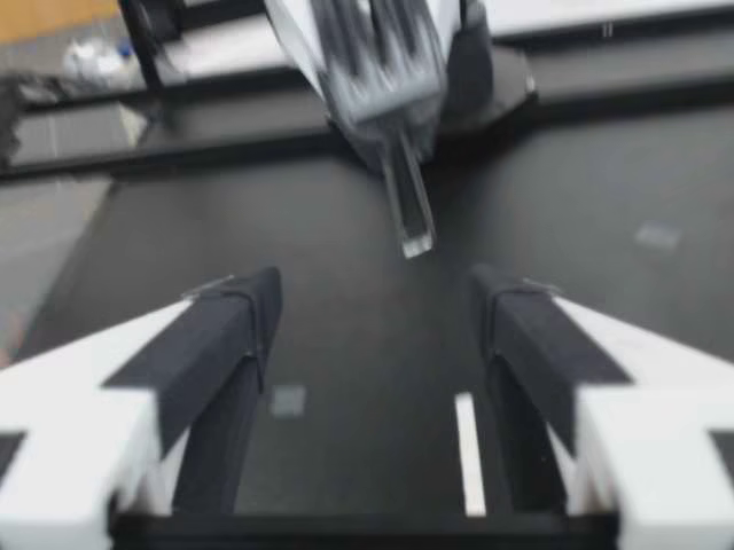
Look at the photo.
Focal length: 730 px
What's the range from the camera to point (254, 490)?
[A] 40.2 cm
[B] 64.0 cm
Answer:
[A]
What distance separates point (376, 290) from the camera?
[A] 110.3 cm
[B] 76.2 cm
[C] 52.6 cm
Answer:
[C]
If I'm looking through this camera, how far away is point (664, 38)?
[A] 80.1 cm
[B] 154.3 cm
[C] 296.9 cm
Answer:
[A]
